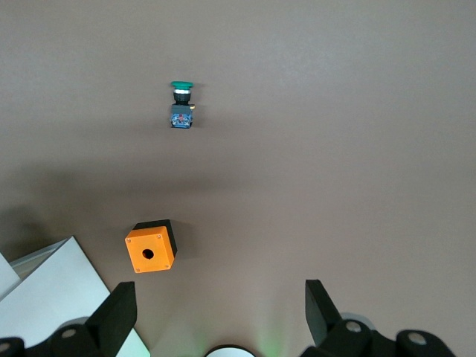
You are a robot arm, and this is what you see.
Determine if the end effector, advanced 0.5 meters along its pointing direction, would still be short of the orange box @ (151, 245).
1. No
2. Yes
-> 1
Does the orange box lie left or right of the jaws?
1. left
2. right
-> 1
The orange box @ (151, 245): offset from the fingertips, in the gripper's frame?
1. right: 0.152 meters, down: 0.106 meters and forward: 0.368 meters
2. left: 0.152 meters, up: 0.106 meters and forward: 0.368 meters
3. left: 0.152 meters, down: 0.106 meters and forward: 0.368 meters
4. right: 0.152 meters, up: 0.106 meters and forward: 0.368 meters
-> 3
